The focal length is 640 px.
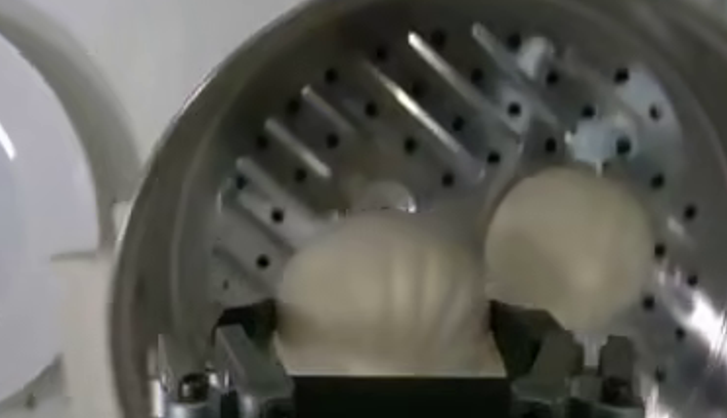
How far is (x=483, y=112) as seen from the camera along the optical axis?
0.988 ft

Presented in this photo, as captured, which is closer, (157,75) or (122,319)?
(122,319)

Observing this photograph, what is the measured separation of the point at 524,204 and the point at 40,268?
0.348 m

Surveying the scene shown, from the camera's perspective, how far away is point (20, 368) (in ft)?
1.518

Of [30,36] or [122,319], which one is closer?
[122,319]

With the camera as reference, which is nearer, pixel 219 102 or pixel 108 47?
pixel 219 102

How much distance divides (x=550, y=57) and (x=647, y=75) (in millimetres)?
46

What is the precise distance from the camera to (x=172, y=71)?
1.412 ft

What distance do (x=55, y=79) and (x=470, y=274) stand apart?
341mm

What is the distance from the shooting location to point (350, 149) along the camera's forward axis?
11.98 inches

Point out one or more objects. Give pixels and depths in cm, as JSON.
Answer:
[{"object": "cream baozi", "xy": [385, 288], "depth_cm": 21.1}]

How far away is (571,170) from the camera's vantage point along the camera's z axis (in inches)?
11.81

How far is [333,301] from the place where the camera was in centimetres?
21.5

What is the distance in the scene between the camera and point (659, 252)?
32.3 centimetres

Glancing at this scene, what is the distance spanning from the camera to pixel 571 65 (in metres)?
0.295

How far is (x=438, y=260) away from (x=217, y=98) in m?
0.107

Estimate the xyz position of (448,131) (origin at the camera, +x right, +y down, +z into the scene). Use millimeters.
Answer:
(40, -37, 304)

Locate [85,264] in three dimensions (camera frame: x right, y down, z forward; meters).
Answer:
(-0.115, 0.023, 0.264)
